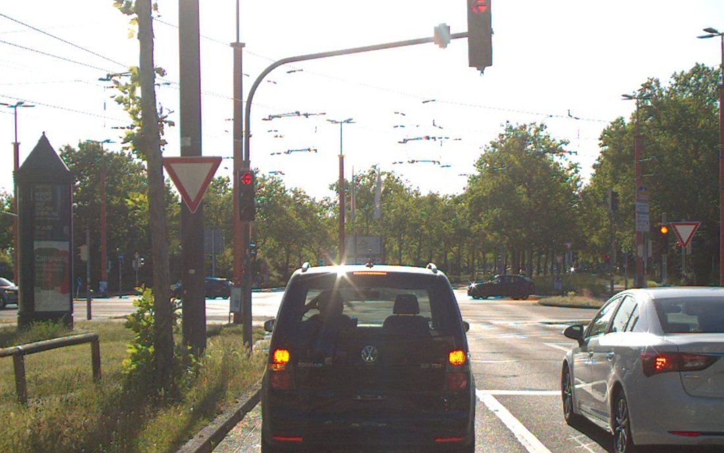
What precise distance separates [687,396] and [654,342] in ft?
1.69

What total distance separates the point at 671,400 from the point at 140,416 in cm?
521

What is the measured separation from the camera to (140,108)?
40.8 feet

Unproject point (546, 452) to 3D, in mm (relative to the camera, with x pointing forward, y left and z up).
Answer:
(9447, -1663, -1931)

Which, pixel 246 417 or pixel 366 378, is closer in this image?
pixel 366 378

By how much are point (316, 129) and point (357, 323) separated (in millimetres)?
23168

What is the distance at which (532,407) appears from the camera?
512 inches

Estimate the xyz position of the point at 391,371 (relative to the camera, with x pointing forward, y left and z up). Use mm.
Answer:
(8033, -223, -1051)

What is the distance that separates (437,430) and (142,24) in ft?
21.6

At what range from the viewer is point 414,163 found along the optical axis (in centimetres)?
3695

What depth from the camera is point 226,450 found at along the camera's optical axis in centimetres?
958

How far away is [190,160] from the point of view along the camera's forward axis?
14.6 meters

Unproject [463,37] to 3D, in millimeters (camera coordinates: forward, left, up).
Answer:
(17374, -1650, 2932)

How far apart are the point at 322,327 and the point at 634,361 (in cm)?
278

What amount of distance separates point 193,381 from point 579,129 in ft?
79.8

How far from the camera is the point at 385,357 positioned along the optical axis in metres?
7.92

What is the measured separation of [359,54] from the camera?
17.6 m

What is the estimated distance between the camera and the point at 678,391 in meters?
8.15

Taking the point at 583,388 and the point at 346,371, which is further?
the point at 583,388

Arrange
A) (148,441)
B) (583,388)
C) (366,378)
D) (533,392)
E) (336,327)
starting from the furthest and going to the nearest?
(533,392), (583,388), (336,327), (148,441), (366,378)

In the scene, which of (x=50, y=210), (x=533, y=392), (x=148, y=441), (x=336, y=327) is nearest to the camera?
(x=148, y=441)

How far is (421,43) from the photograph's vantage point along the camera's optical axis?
57.6 ft
